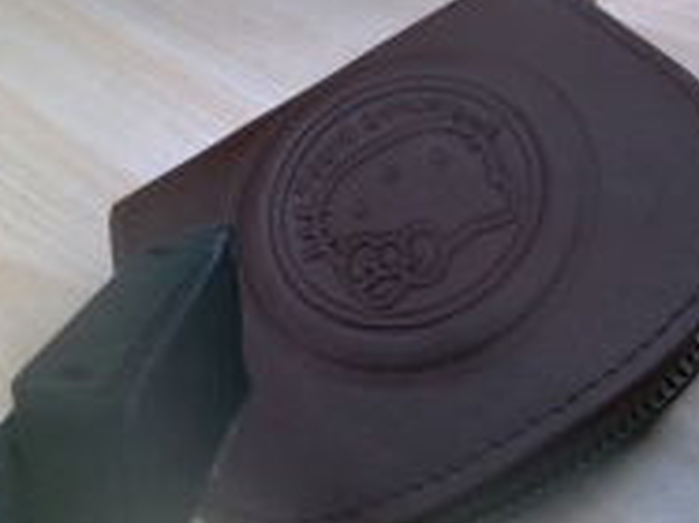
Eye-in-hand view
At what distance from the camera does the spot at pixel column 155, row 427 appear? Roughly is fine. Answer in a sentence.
The distance between the lens and the spot at pixel column 155, row 427 is 7cm.
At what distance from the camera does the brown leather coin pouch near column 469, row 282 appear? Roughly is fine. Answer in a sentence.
The distance between the lens and the brown leather coin pouch near column 469, row 282 is 13cm.
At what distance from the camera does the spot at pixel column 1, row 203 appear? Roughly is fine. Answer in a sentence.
The distance between the lens and the spot at pixel column 1, row 203 is 21cm.
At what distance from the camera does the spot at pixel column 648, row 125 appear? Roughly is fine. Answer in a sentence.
The distance between the lens and the spot at pixel column 648, row 125 is 13cm.
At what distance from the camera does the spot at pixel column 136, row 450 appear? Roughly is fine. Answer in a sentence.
The distance between the lens and the spot at pixel column 136, row 450 is 7cm.
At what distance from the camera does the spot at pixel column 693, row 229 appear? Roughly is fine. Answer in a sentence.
The distance between the lens and the spot at pixel column 693, row 229 is 12cm.
